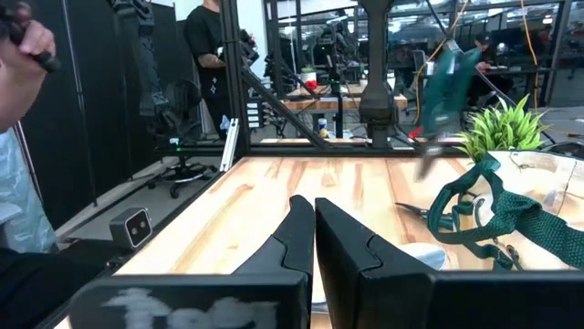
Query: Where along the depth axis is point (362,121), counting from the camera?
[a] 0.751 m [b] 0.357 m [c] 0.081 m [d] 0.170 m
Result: a
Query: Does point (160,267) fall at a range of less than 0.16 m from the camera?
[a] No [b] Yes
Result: a
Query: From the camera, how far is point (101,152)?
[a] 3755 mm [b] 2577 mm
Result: b
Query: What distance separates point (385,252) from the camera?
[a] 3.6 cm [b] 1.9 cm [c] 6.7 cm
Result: c
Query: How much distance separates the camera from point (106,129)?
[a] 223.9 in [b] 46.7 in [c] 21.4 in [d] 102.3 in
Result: d
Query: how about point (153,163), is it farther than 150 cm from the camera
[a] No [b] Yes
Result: b
